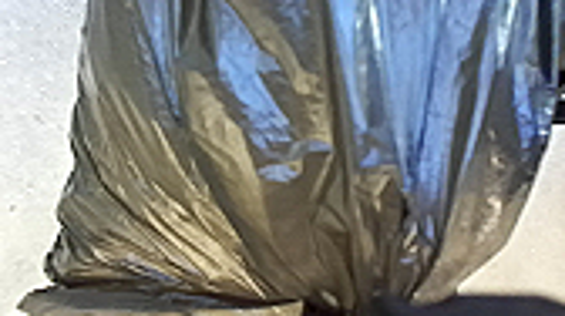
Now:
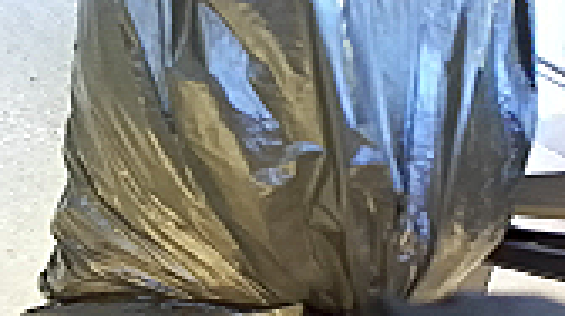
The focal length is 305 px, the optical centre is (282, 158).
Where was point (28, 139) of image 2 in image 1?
[39, 1]
